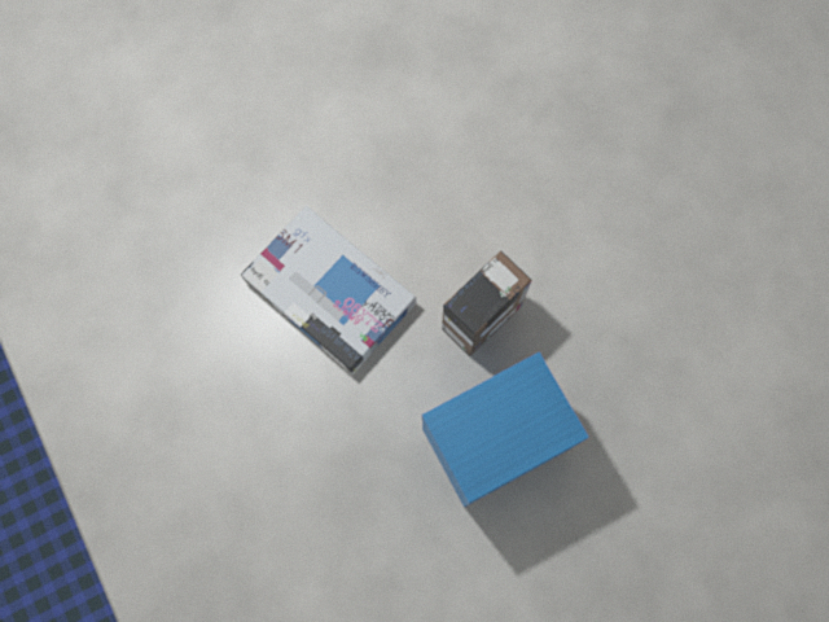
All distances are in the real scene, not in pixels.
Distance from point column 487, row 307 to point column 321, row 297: 4.4 inches
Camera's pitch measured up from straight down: 15°
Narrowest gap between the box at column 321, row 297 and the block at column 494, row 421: 2.2 inches
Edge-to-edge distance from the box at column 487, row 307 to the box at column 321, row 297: 0.9 inches
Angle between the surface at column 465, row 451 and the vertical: 90°
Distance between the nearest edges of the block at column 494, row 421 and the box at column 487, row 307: 1.0 inches
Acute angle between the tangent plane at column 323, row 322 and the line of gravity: 90°
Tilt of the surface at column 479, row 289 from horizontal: 0°
